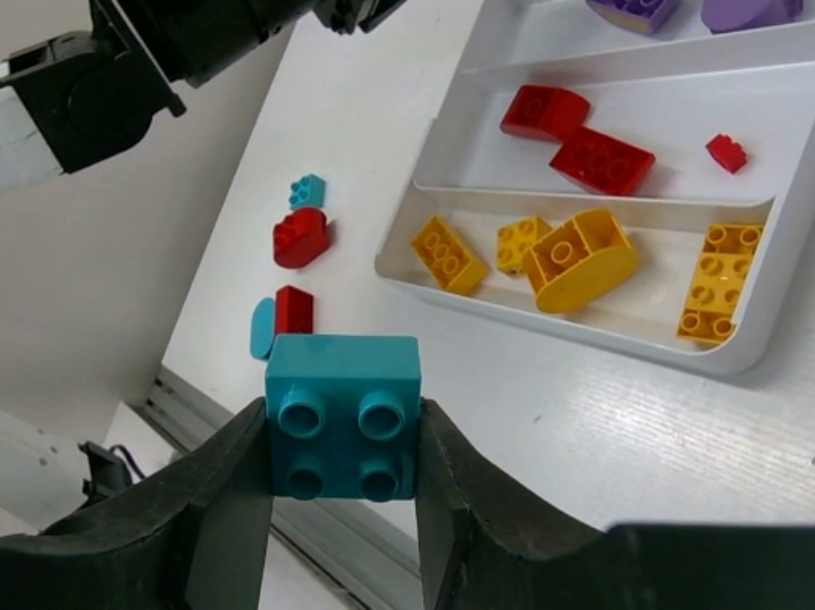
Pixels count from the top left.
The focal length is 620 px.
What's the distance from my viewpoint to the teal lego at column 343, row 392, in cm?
Close to 12.7 cm.
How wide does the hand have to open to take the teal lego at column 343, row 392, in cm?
My estimate is 3.1 cm.
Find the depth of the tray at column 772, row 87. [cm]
33.8 cm, roughly.
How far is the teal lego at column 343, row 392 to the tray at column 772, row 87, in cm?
approx 34.3 cm
